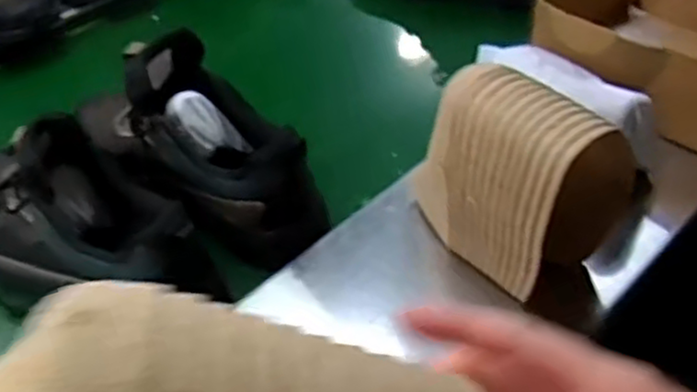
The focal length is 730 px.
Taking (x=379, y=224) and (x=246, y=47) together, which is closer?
(x=379, y=224)

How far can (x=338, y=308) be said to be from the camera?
64.3 cm

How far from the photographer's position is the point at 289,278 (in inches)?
25.93

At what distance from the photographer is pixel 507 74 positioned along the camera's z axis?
1.804ft

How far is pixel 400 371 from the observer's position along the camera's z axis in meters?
0.18

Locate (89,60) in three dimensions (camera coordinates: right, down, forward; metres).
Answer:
(-0.355, -0.186, 1.003)

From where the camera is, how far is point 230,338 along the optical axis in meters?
0.17

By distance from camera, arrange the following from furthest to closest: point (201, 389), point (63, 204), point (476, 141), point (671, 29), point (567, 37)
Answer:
point (671, 29) > point (567, 37) > point (63, 204) > point (476, 141) > point (201, 389)

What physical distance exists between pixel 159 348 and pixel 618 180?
47.1cm

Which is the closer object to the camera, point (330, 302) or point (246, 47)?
point (330, 302)

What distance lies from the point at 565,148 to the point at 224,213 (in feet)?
1.04

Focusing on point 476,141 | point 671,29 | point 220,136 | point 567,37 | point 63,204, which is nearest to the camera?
point 476,141

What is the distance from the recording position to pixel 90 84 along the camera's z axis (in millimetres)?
999

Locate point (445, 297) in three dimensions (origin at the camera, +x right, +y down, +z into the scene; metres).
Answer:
(0.084, 0.088, 0.630)

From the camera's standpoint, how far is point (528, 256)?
0.55 metres

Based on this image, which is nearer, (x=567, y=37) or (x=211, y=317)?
(x=211, y=317)

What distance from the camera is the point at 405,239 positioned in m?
0.67

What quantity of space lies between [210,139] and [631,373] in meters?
0.51

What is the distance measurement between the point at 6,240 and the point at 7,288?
5.2 centimetres

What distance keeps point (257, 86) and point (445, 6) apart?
314mm

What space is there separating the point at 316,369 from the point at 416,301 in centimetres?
47.4

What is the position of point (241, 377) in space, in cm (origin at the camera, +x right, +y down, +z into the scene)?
(-2.3, 3.9, 15.8)

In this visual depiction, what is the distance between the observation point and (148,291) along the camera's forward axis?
0.17m
